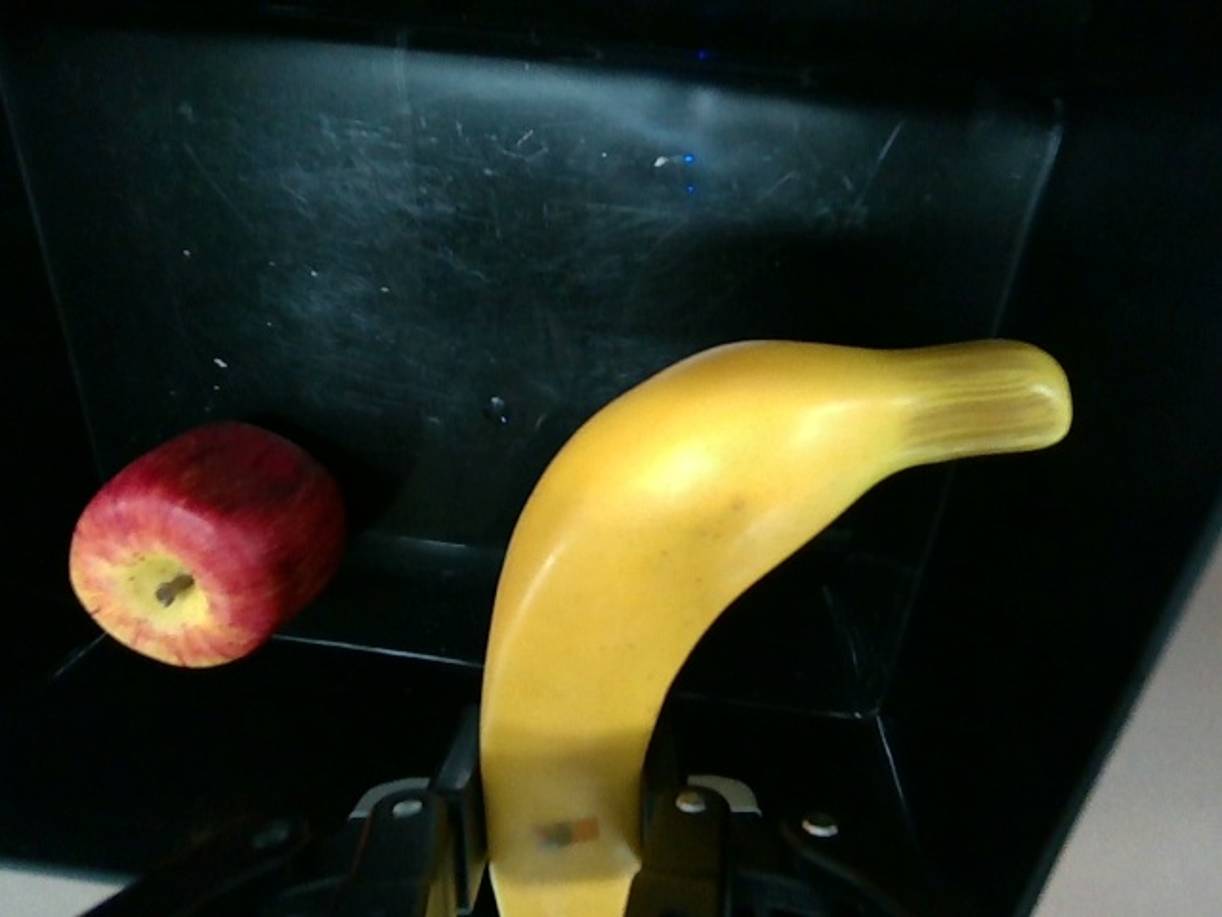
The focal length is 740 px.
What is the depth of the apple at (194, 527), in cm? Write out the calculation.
Actual size ≈ 6.1 cm
Edges: (135, 460), (279, 623)
Size in pixels = √((279 - 135)² + (623 - 460)²) = 217 px
Distance = focal length · actual size / size in pixels = 740 · 6.1 / 217 = 20.8 cm
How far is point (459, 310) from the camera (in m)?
0.23
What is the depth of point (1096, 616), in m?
0.17
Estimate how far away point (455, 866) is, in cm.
12.3
